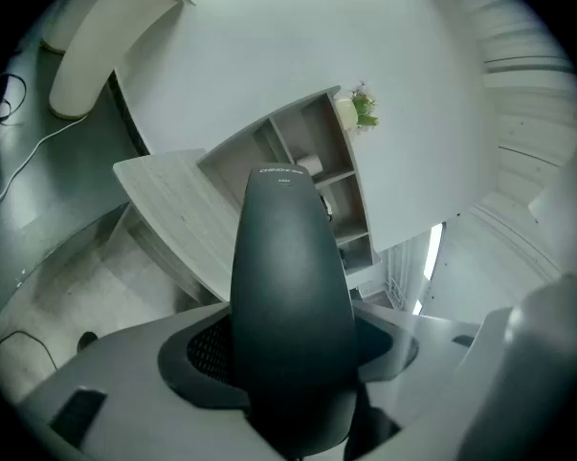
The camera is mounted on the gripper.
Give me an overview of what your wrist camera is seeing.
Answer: The view is a tilted, wide-angle look at a room with pale walls, a grey floor and a light wood-grain desk with open shelving attached. A plant in a pale pot sits by the top of the shelves, and a few small items rest inside them. Grey and black parts of your own hardware fill much of the foreground, and cables lie on the floor at the left.
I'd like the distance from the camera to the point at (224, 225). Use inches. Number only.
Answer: 21.8
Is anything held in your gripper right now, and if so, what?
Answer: No object is visibly held.
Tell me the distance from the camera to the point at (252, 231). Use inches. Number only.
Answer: 3.8
